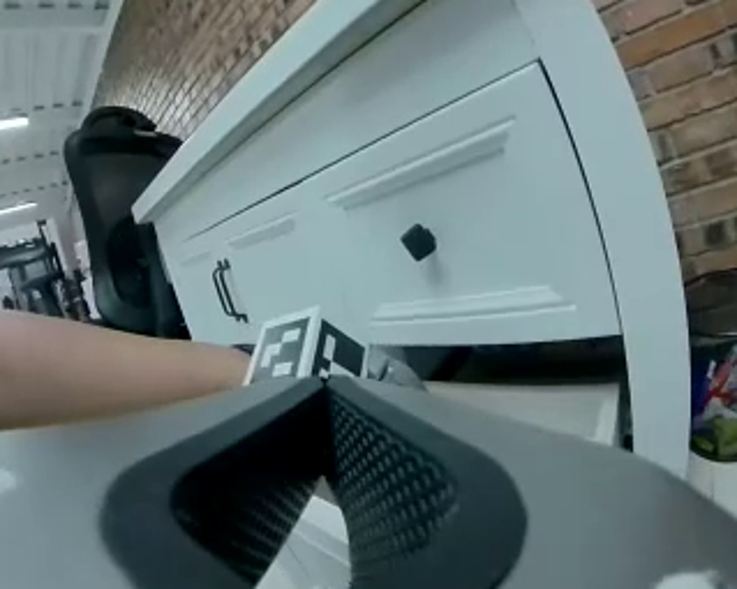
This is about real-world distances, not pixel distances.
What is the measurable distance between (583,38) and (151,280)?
3.817 feet

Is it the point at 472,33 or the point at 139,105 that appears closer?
the point at 472,33

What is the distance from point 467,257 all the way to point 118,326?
3.289 feet

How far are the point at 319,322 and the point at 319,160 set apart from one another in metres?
0.215

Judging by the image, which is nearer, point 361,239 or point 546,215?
point 546,215

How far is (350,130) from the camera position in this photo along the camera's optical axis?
333 mm

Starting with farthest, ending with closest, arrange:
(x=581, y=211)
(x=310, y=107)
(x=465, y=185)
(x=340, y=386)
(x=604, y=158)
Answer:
(x=310, y=107)
(x=465, y=185)
(x=581, y=211)
(x=604, y=158)
(x=340, y=386)

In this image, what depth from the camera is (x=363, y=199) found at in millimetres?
355

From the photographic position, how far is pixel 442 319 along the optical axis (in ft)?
1.169

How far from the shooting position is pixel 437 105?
0.874ft

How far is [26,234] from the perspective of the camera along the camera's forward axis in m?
3.238

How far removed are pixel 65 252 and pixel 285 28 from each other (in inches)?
183.23

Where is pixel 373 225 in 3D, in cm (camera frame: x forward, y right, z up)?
(36.4, 0.6, 7.2)

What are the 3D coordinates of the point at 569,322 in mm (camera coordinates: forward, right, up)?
(279, 165, -28)

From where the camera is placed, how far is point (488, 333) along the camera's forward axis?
0.330 m

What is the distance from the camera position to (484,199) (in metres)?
0.280

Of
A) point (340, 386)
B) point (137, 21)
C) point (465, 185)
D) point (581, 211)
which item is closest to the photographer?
point (340, 386)

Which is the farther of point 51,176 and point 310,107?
point 51,176

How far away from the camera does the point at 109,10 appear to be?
160.8 centimetres

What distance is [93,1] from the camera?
1.602 metres

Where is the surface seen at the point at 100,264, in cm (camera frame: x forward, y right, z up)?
(86.3, -78.8, 5.3)

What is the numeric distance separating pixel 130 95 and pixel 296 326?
260.0 centimetres

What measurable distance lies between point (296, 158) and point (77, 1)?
10.483 feet
